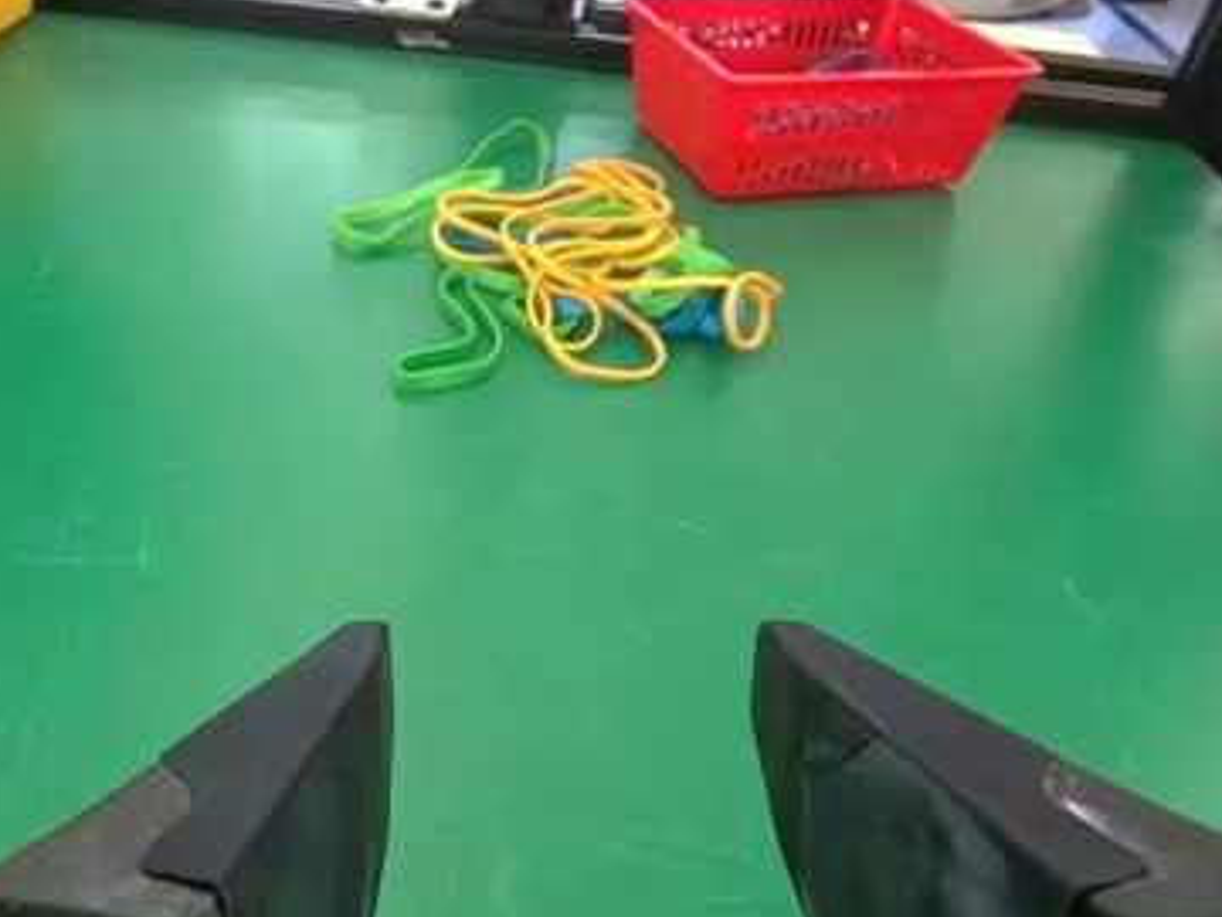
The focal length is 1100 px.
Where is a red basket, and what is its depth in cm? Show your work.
Position in the image: (782, 130)
Opposite edges: (634, 96), (1021, 88)
Size in the image = √((1021 - 634)² + (96 - 88)²) = 387 px
Real size ≈ 16.3 cm
Depth = focal length · real size / size in the image = 1100 · 16.3 / 387 = 46.3 cm
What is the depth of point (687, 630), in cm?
27.2
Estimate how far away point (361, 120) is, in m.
0.501
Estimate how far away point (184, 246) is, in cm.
40.1
